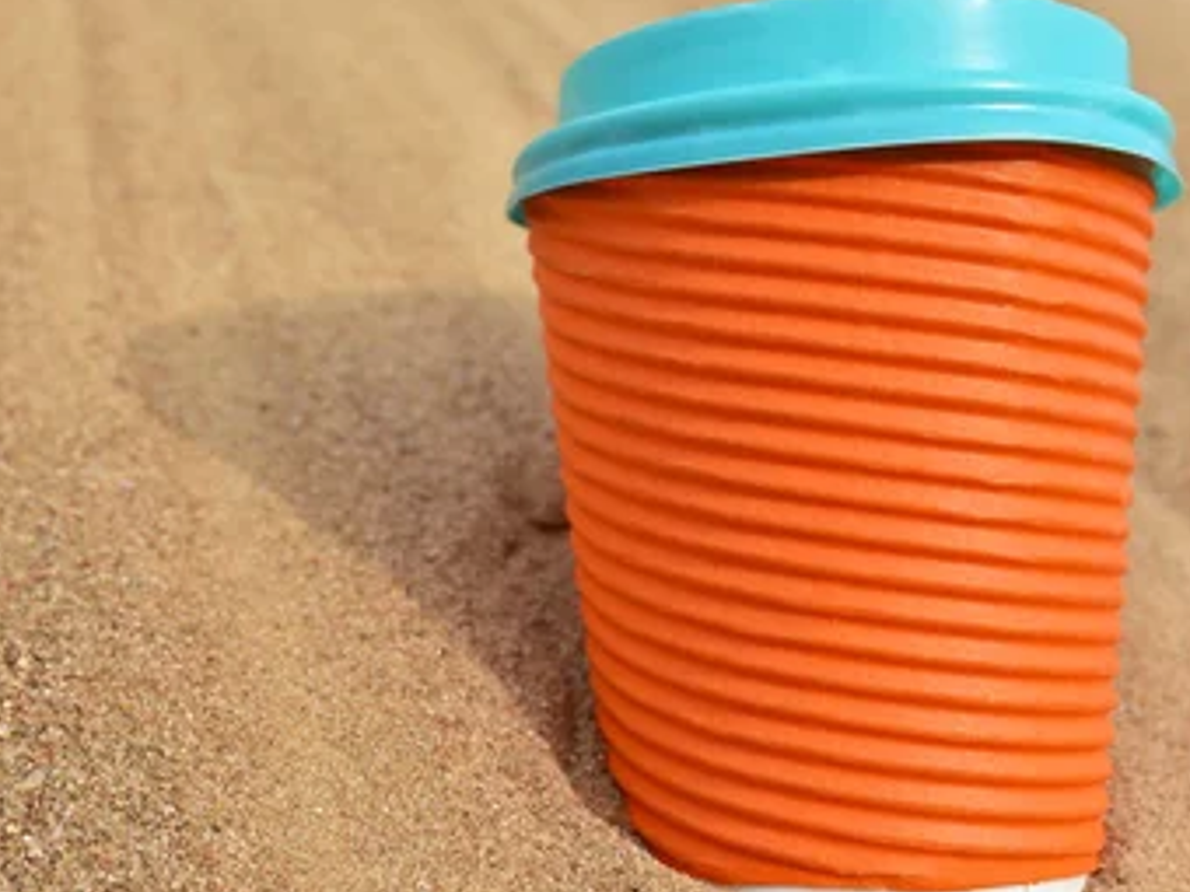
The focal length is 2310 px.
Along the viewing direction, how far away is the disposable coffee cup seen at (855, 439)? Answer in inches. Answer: 11.4 inches.
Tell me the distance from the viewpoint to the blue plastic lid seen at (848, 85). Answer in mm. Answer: 285 millimetres.
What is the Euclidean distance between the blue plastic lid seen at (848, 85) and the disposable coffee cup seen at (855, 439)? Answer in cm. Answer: 4.4 centimetres.
